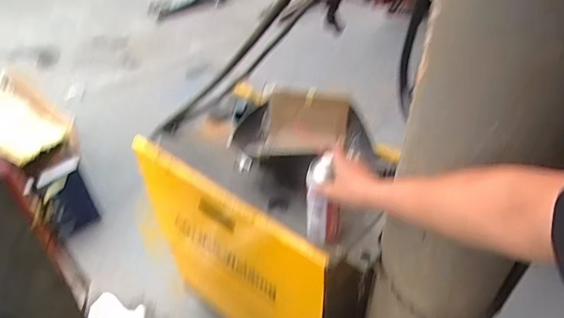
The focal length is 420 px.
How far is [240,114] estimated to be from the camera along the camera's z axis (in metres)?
1.124

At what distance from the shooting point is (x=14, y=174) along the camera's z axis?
0.708 meters

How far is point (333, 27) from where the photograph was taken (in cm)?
69.9

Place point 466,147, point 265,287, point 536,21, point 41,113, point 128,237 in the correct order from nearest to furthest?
point 536,21 → point 466,147 → point 265,287 → point 41,113 → point 128,237

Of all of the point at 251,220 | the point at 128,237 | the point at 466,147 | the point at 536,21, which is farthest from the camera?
the point at 128,237

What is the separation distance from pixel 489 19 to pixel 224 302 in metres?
0.973

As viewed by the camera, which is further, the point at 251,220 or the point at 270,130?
the point at 270,130

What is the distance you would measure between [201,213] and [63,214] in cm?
97.9

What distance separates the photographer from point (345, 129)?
3.192 ft

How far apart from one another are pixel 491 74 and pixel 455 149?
0.105m

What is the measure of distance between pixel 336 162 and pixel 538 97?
30.3 cm

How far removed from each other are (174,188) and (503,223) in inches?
30.18

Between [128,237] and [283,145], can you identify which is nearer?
[283,145]

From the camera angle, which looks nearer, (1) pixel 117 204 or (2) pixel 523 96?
(2) pixel 523 96

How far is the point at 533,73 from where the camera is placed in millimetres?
437

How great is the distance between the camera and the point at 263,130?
1.008 meters

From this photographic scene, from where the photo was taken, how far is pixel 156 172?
1028 mm

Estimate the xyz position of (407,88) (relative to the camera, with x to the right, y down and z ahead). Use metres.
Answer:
(0.249, -0.139, 0.843)

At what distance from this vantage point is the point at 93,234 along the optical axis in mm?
1751

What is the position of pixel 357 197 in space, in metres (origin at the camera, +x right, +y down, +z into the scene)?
(0.107, 0.055, 0.598)

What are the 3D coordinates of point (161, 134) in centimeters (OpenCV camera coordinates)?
(-31.0, -6.2, 108.2)

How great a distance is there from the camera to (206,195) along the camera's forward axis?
36.30 inches

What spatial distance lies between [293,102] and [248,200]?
24.2 centimetres
